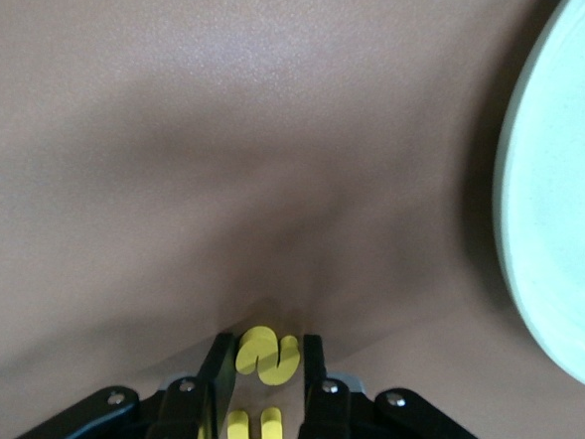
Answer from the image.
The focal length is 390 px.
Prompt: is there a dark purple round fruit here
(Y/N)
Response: N

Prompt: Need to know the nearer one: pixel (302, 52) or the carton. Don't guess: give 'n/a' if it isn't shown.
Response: n/a

Prompt: How far is pixel (417, 79) from me, looking through this camera? No need to be exact.
Response: 14 centimeters

